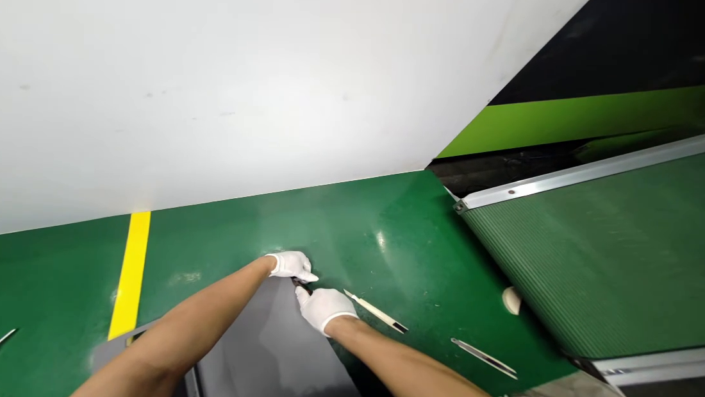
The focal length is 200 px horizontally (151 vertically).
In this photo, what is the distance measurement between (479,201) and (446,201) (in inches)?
6.21

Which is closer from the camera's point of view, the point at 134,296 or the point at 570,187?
the point at 134,296

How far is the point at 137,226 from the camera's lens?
506 mm

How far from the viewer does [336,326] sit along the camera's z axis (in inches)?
12.81

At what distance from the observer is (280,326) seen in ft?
1.25

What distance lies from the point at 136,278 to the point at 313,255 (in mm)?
448

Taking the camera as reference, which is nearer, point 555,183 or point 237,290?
point 237,290

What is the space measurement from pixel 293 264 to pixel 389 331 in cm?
29.2

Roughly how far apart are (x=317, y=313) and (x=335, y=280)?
0.478ft

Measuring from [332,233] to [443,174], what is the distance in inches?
57.26

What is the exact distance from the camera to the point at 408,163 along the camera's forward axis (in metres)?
0.71

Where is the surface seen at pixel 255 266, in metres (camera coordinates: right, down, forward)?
(-0.179, 0.168, 0.351)

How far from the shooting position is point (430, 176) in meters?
0.77

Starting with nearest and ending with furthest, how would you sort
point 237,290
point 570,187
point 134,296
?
point 237,290 < point 134,296 < point 570,187

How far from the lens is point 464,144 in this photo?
1011 mm

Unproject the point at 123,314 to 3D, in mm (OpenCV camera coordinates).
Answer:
(-526, 354, 394)

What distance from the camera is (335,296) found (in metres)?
0.39

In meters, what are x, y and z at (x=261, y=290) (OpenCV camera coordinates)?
(-0.205, 0.276, 0.426)

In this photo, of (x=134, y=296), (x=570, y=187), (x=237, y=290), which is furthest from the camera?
(x=570, y=187)

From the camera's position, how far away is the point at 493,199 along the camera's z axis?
0.57 metres

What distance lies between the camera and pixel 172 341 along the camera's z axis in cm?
18.7

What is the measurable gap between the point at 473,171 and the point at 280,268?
200.1cm
